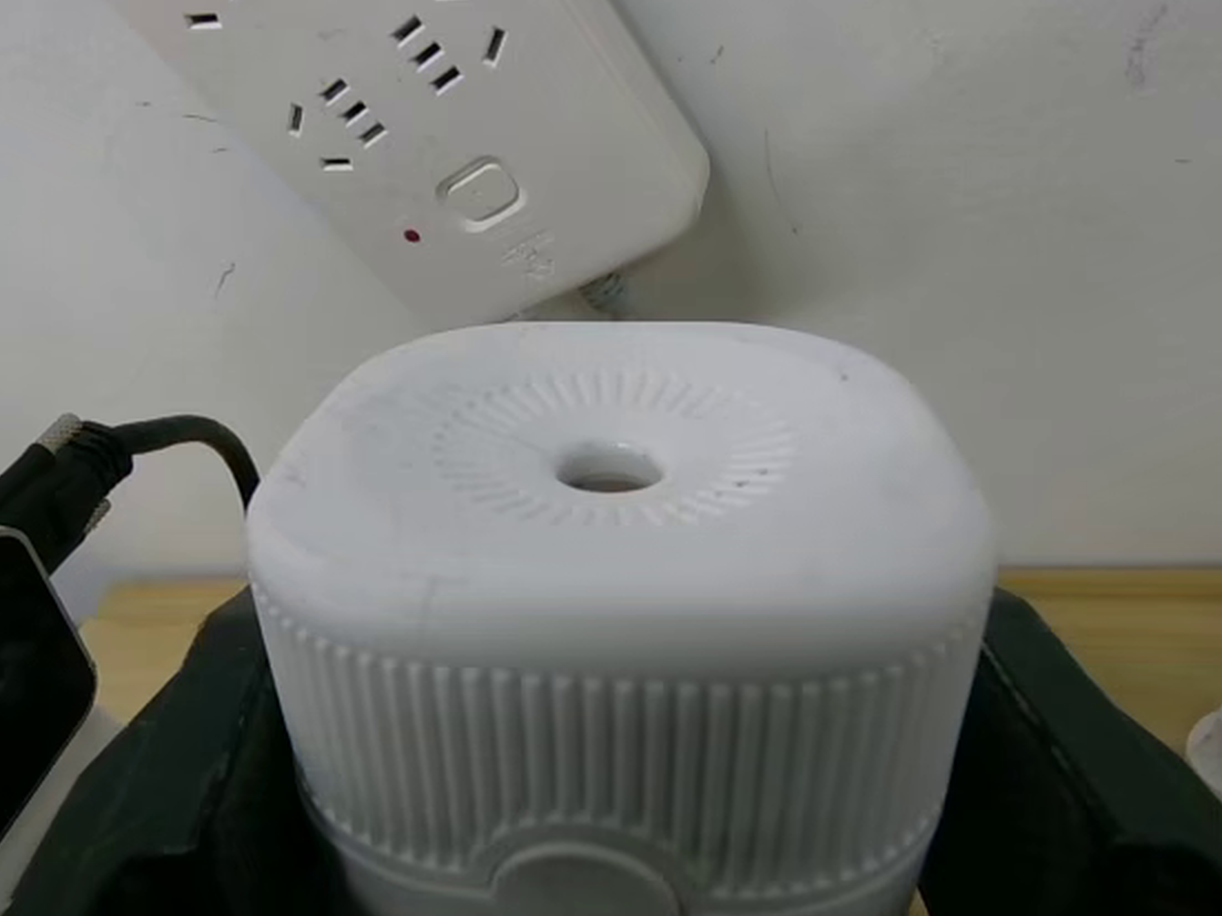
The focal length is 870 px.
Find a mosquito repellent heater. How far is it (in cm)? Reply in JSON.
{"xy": [624, 599], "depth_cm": 5.5}
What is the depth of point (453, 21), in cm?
17.2
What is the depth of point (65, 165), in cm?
29.2
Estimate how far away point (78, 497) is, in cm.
14.3
